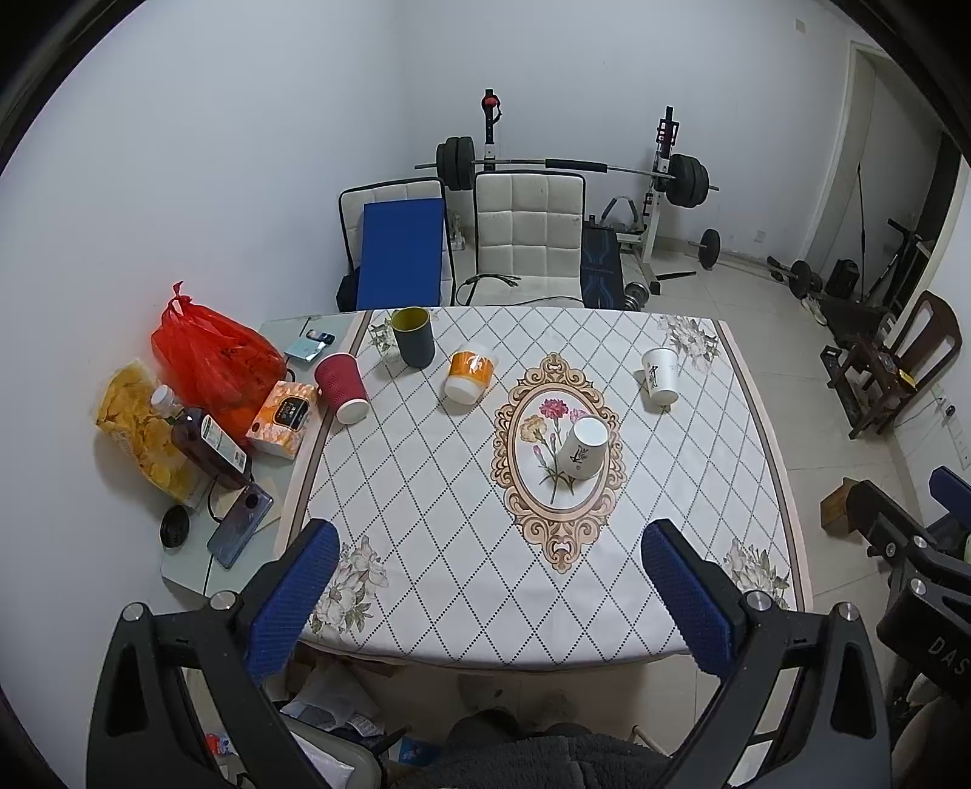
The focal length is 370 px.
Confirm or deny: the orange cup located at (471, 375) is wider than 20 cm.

no

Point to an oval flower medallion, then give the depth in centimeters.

(556, 522), 52.4 cm

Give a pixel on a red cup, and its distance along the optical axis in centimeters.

(341, 387), 60.9 cm

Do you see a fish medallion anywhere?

no

